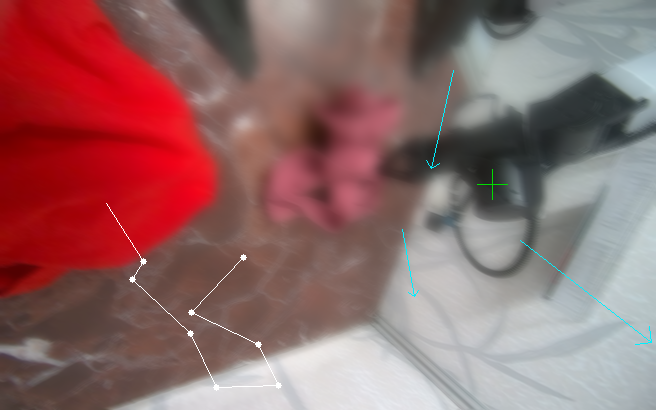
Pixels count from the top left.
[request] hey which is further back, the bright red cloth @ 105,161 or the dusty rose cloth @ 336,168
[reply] Farther: the dusty rose cloth
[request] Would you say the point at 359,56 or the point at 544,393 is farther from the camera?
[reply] I think the point at 544,393.
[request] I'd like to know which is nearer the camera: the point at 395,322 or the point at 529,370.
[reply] The point at 529,370, I think.
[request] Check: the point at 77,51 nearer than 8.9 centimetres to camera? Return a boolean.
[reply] false
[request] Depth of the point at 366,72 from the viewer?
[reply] Around 39.0 centimetres.
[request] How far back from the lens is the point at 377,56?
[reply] 39.7 centimetres from the camera.
